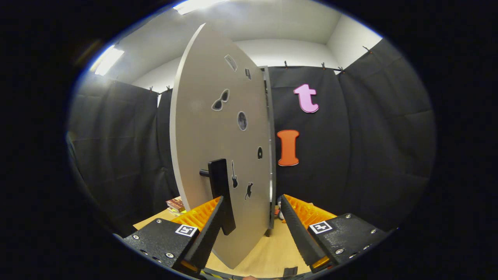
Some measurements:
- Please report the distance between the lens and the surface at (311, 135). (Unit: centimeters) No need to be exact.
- Maybe 84 centimeters.
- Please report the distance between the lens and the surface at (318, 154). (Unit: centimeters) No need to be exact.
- Maybe 82 centimeters.
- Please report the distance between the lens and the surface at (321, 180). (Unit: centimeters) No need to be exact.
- Maybe 81 centimeters.
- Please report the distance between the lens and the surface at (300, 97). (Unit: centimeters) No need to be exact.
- Maybe 86 centimeters.
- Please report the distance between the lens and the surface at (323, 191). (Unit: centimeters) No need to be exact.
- Maybe 80 centimeters.
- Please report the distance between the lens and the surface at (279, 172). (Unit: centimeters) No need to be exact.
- Maybe 90 centimeters.
